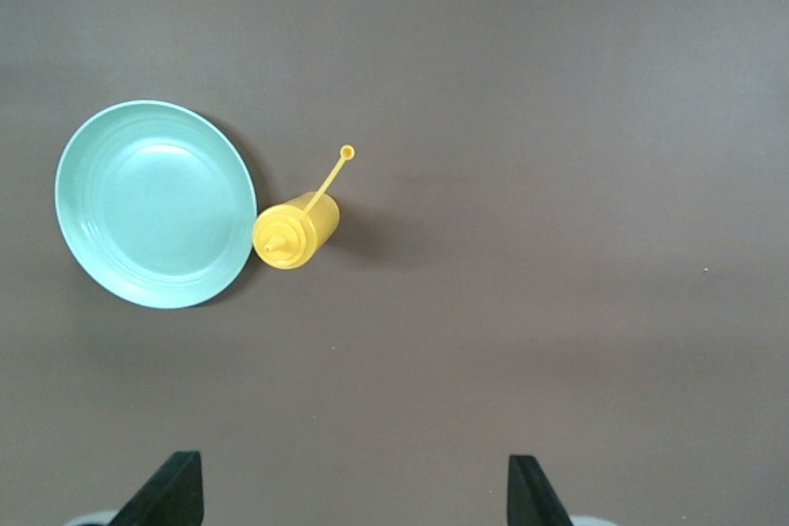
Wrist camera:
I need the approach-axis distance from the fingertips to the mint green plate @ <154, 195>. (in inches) The mint green plate @ <154, 195>: 14.5 inches.
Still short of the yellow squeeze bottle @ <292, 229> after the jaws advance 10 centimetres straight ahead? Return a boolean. True
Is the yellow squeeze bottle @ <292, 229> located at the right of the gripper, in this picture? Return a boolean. False
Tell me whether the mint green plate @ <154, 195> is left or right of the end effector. My answer: left.
